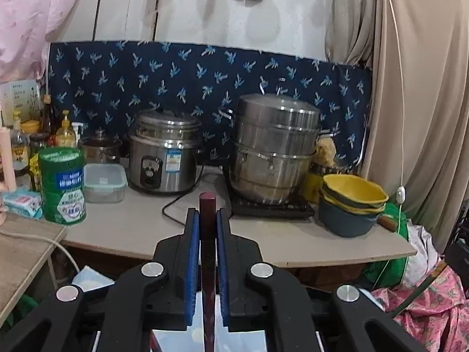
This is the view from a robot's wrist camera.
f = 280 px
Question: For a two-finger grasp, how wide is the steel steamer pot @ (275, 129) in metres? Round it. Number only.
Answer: 0.25

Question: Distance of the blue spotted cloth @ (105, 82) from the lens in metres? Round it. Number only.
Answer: 1.10

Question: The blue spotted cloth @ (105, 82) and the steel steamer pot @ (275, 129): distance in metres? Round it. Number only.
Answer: 0.73

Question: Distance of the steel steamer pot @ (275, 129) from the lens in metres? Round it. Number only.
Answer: 0.78

